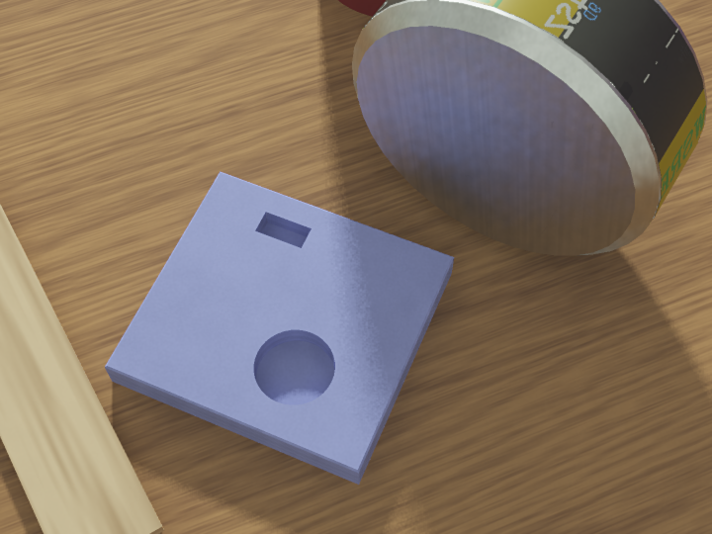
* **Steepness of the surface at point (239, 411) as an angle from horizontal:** 0 deg
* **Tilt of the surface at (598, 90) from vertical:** 37 deg
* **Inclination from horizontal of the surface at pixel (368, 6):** 78 deg
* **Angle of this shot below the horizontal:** 61 deg
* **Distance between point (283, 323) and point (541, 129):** 8 cm
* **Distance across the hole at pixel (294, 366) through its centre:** 2 cm
